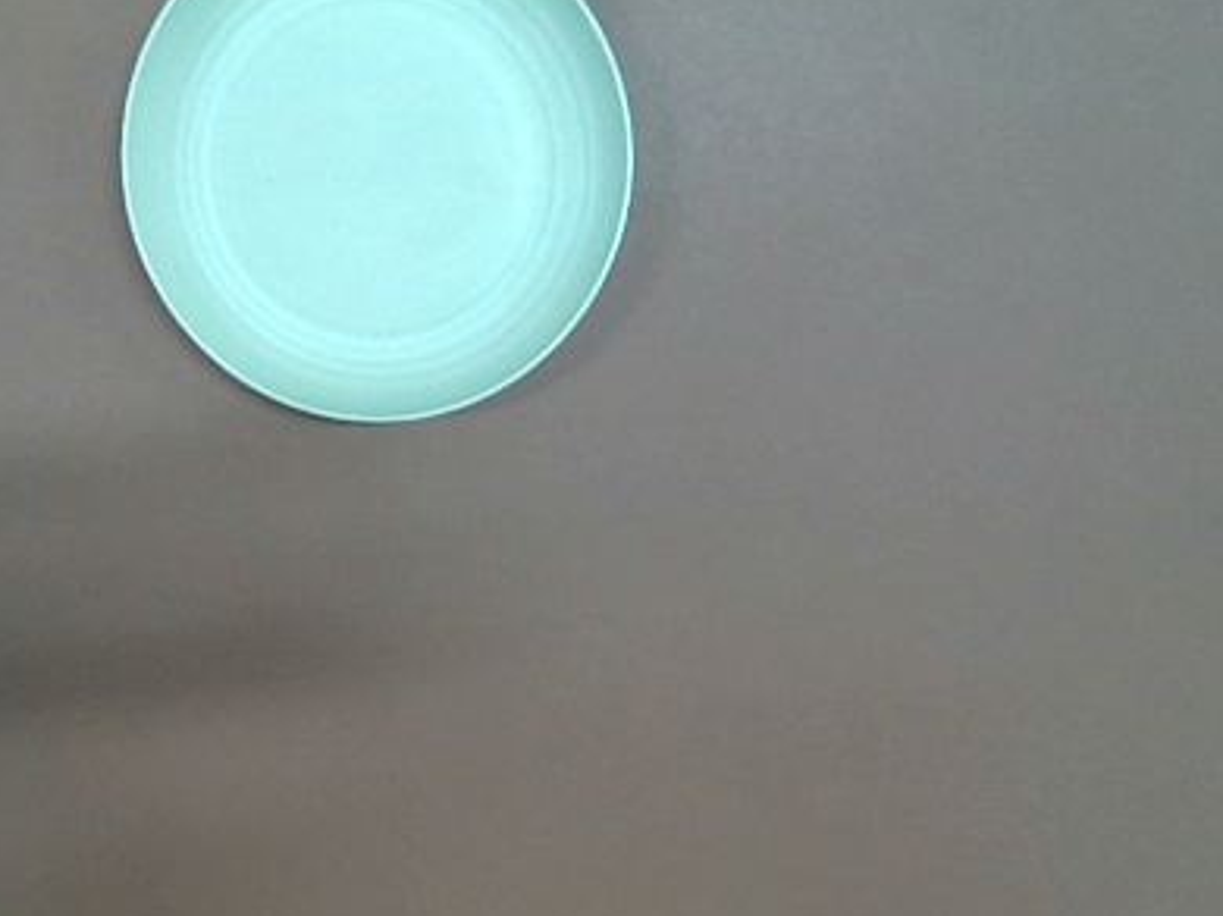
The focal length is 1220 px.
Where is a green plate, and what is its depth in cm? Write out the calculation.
Position in the image: (381, 158)
Edge pixels: (123, 155), (631, 155)
Apparent size = 631 - 123 = 508 px
Physical size ≈ 22.5 cm
Depth = focal length * physical size / apparent size = 1220 * 22.5 / 508 = 54.0 cm
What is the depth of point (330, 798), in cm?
63.2
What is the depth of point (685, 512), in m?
0.594
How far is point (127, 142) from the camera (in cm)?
53.1
